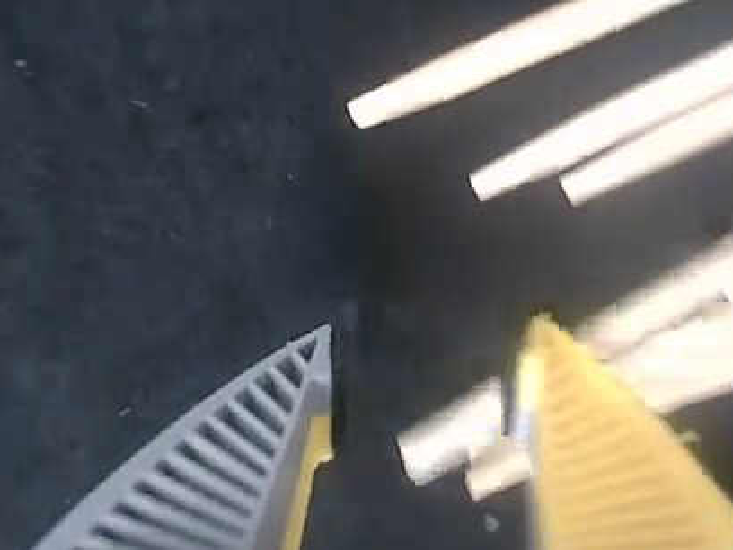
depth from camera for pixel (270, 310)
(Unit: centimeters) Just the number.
13.8
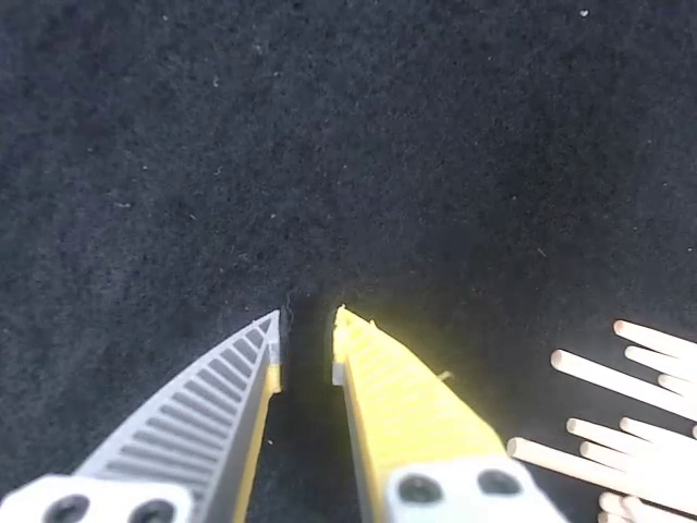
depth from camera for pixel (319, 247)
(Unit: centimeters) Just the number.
13.1
